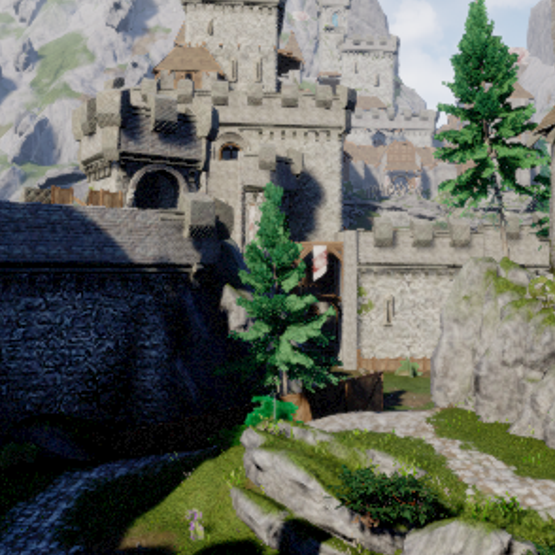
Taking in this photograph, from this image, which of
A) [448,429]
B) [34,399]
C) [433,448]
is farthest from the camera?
[34,399]

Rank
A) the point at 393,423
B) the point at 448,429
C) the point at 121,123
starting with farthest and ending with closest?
1. the point at 121,123
2. the point at 393,423
3. the point at 448,429

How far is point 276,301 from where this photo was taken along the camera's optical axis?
86.2ft

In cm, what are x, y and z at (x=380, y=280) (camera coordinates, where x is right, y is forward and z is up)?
(812, 4715, -8)

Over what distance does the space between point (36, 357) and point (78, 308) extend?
8.74ft

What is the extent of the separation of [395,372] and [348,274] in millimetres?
8139

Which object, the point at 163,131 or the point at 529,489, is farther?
the point at 163,131

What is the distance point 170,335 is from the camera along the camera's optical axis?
29.8m

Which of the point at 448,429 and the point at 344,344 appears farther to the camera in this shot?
the point at 344,344

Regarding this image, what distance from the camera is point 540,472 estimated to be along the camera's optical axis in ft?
54.6

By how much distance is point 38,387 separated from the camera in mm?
26979

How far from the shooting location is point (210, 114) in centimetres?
3413

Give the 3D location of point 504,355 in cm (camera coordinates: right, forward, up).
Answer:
(825, 2179, -276)

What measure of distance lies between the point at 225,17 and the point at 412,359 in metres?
41.4

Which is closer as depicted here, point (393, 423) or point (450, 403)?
point (393, 423)

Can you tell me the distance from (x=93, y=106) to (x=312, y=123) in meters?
23.2

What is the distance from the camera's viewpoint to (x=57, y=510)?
20417 millimetres

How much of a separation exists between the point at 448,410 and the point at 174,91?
126ft

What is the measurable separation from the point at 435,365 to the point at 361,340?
71.2 ft

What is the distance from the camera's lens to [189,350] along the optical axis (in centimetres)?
2963

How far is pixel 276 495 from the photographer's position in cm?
1818

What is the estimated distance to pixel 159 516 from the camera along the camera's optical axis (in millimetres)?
19760

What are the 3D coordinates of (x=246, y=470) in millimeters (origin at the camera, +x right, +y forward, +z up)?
(-975, 20218, -6221)
